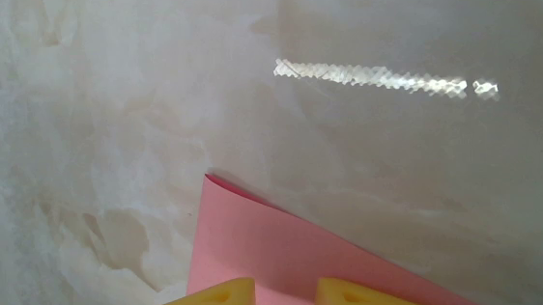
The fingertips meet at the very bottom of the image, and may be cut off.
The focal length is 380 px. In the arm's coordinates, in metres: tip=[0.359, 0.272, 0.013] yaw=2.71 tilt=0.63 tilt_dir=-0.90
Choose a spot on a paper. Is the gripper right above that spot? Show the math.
Paper: pixel (267, 244)
Where the gripper would land: (295, 289)
Gap right in the image ≈ -0.009 m
Gap up in the image ≈ 0.010 m
Image right, in the arm's axes = (cos(yaw), sin(yaw)) = (cos(2.71), sin(2.71)) = (-0.908, 0.418)
Image up, in the arm's axes = (-sin(yaw), cos(yaw)) = (-0.418, -0.908)
Move = gap right * image right + gap up * image up = -0.009 * (-0.908, 0.418) + 0.010 * (-0.418, -0.908) = (0.004, -0.013) m
New position = tip + move = (0.359, 0.272) + (0.004, -0.013) = (0.363, 0.259) m
Length of the move = sqrt(0.004^2 + (-0.013)^2) = 0.014 m
Lined up (within 0.02 m)? 0.014 < 0.02, so yes
